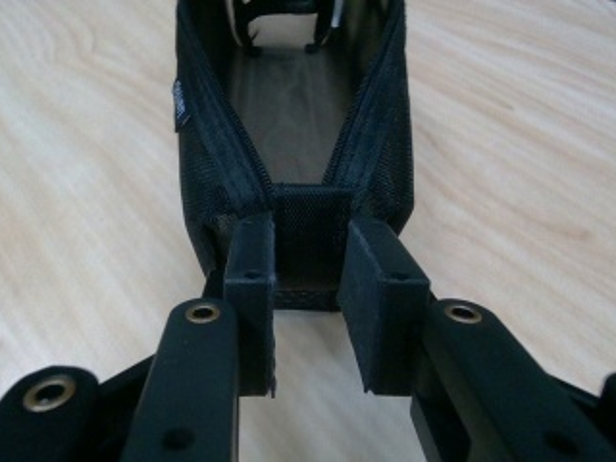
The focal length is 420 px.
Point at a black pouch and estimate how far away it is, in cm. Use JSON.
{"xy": [291, 112], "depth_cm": 23.6}
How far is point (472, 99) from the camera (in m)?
0.251
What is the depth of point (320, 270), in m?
0.105
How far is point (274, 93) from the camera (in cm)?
24.6
